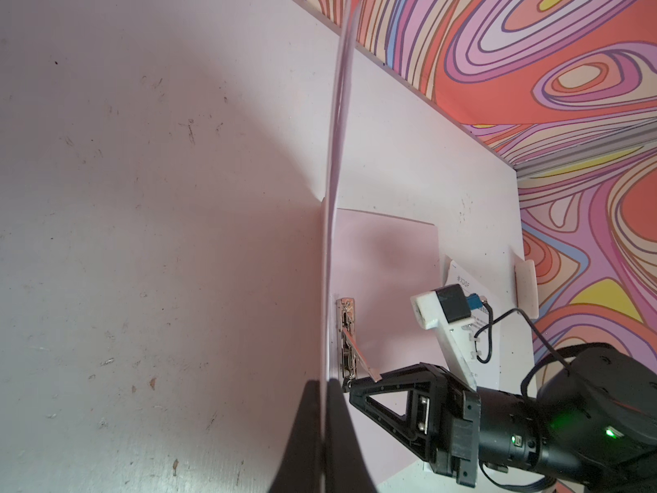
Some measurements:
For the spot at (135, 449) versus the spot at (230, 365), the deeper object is the spot at (230, 365).
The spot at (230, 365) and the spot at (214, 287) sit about 67 mm from each other.
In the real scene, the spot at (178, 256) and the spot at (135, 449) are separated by 135 mm, point to point.
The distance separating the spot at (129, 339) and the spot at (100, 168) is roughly 123 mm.
